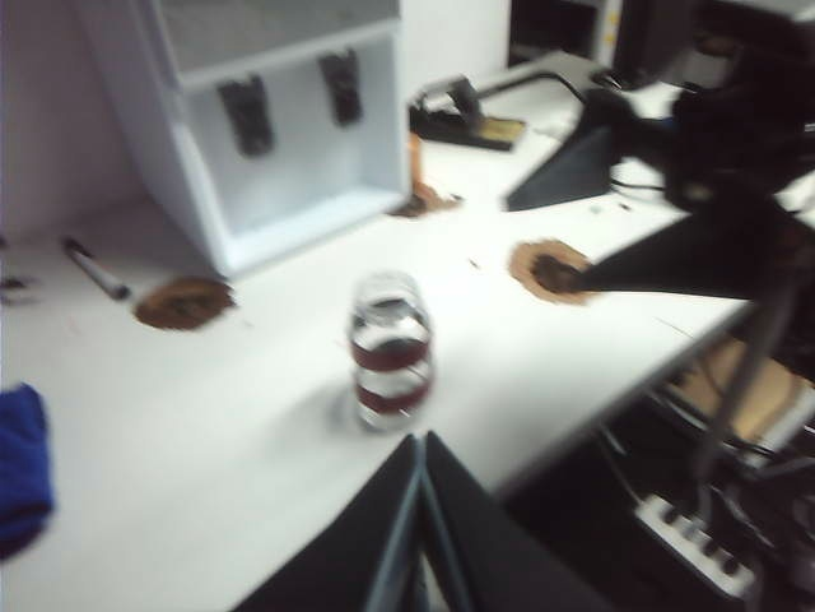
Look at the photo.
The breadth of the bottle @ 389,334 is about 6 centimetres.
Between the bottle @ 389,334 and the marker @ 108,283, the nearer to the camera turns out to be the bottle.
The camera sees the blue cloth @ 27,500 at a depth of 40 centimetres.
